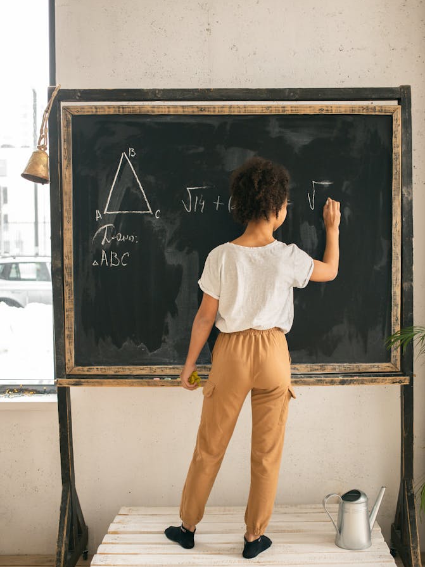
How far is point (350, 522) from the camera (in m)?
2.064
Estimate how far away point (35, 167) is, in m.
2.170
